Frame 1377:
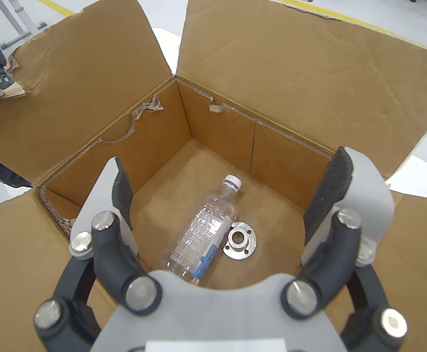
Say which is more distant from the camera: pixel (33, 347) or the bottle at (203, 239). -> The bottle at (203, 239)
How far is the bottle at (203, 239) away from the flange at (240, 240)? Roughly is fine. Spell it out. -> Seven centimetres
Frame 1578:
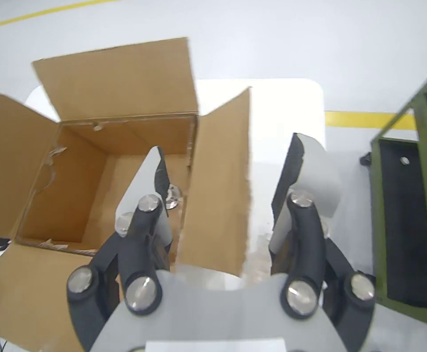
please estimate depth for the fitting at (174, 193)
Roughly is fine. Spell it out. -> Forty-nine centimetres
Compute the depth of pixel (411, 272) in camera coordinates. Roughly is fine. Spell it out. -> Seventy-two centimetres
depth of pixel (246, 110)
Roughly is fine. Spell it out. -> Twenty-seven centimetres
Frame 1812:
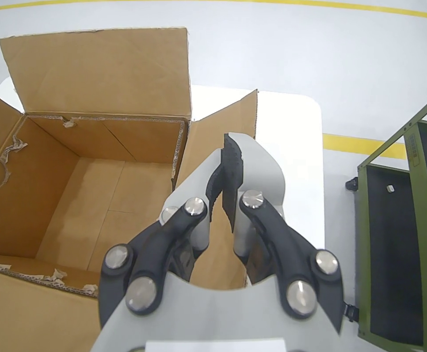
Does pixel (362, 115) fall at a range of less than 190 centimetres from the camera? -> Yes
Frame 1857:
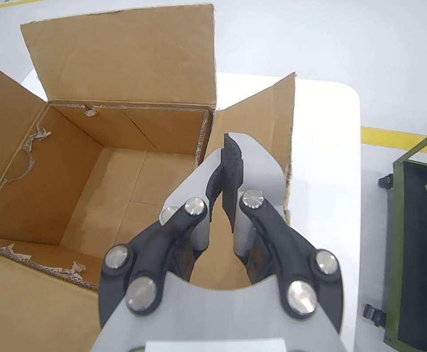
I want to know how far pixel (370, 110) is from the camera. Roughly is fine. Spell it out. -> One hundred four centimetres
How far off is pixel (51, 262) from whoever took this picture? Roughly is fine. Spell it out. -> Twenty-eight centimetres
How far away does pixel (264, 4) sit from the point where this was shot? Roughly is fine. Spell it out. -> One hundred forty-eight centimetres
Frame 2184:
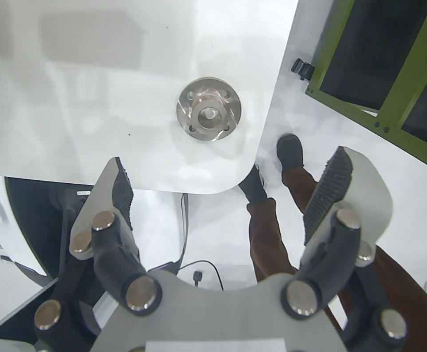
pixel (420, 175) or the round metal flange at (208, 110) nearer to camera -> The round metal flange at (208, 110)
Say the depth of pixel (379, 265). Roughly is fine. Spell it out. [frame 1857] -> Eighty-two centimetres
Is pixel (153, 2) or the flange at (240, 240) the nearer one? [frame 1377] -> The flange at (240, 240)
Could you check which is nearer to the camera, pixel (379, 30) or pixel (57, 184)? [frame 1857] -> Pixel (57, 184)
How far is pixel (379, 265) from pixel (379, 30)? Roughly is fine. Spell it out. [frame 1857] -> One hundred forty-six centimetres
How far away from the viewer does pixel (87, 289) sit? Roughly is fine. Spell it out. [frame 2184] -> Eight centimetres
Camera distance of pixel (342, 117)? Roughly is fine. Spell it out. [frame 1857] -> Forty-one centimetres
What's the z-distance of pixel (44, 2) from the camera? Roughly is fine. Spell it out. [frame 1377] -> Two hundred twenty centimetres
